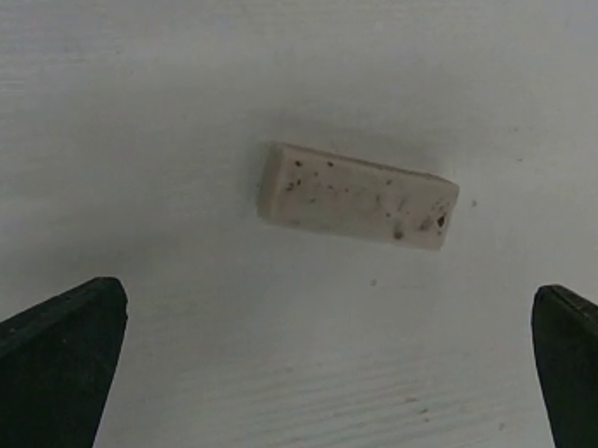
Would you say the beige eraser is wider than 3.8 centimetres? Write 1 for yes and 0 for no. 0
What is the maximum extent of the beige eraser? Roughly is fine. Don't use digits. Five centimetres
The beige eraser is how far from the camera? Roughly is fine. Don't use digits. Eighteen centimetres
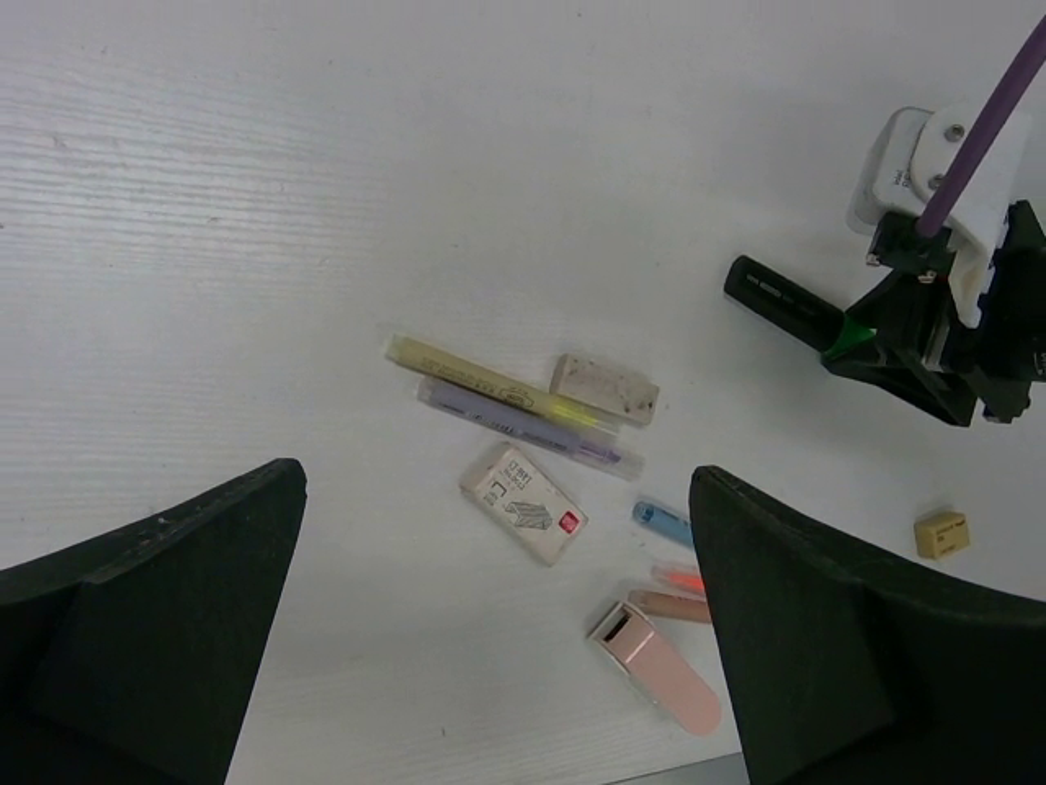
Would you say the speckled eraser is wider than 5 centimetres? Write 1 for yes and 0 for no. 0
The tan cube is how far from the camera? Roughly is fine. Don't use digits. Forty centimetres
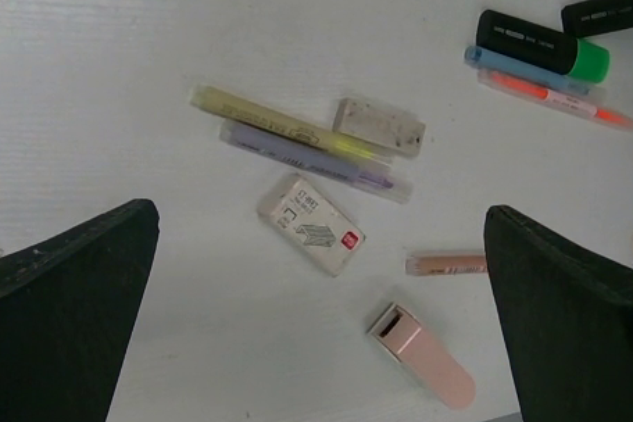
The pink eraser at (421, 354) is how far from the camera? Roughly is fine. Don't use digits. Thirty-one centimetres
